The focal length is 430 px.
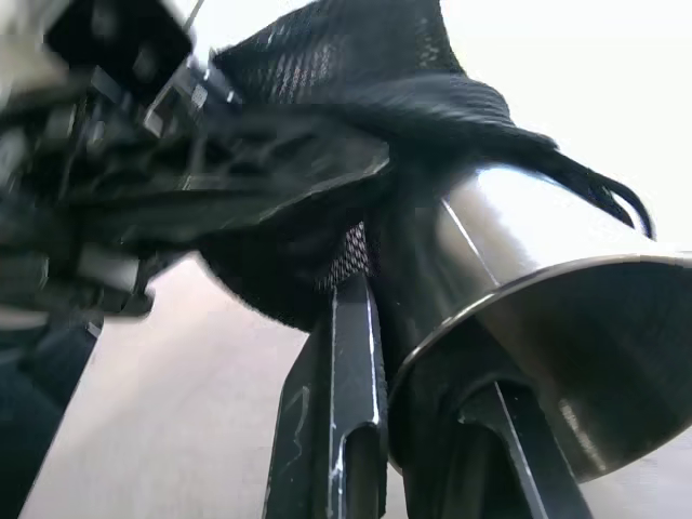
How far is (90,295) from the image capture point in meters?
0.10

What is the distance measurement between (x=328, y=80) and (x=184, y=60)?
0.129ft

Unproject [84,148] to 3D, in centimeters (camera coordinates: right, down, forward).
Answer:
(-6.1, -2.6, 10.0)

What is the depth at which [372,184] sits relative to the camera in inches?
3.18

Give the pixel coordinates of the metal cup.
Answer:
(518, 315)

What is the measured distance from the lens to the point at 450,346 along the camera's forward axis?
2.45 inches

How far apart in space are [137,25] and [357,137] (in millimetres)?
67

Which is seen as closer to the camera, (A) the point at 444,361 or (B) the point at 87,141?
(A) the point at 444,361

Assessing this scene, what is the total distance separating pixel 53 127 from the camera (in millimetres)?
102

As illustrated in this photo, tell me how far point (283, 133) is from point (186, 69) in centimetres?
3.8

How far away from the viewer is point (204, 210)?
8.9 centimetres

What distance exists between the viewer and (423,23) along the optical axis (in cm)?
12.5

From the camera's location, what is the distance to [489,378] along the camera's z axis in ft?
0.19

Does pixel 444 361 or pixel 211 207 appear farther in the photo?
pixel 211 207

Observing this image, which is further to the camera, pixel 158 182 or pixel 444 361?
pixel 158 182

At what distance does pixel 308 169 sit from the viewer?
0.09m

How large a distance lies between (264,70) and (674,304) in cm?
11.7

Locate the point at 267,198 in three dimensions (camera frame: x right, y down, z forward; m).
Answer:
(-0.015, -0.012, 0.085)
